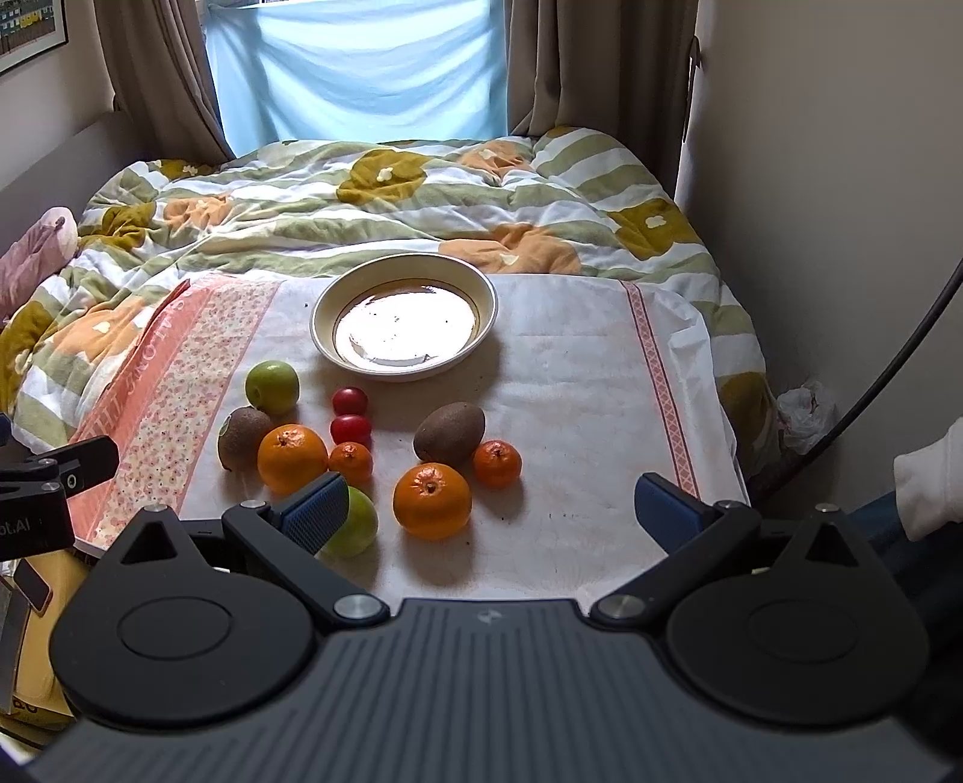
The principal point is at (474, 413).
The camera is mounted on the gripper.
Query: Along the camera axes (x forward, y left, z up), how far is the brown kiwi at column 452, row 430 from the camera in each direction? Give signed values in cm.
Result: (35.8, 2.7, -4.8)
